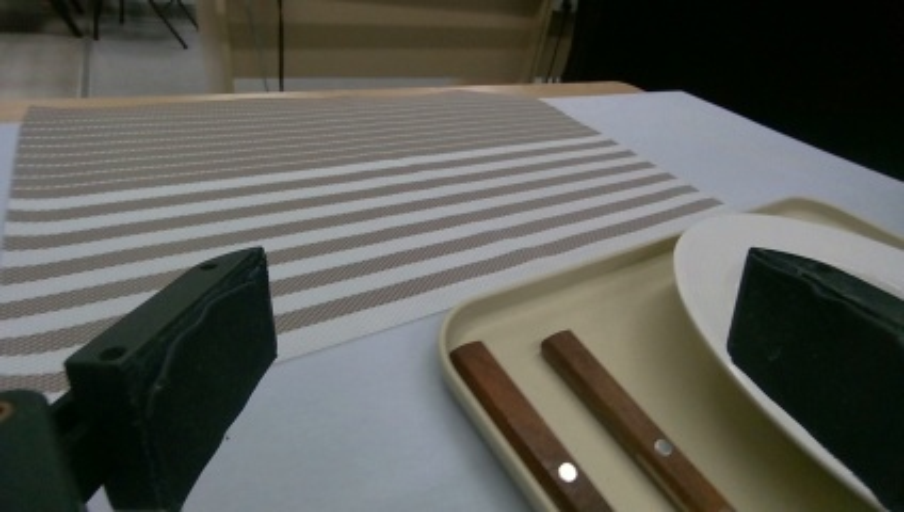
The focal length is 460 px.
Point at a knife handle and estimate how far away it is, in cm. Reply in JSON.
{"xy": [702, 491], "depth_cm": 15.7}
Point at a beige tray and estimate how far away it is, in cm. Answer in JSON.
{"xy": [610, 299], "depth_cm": 24.6}
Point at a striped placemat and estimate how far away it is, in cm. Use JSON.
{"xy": [412, 199], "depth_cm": 29.9}
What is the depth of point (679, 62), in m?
1.293
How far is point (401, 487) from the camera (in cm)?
15.2
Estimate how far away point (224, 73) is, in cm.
140.2
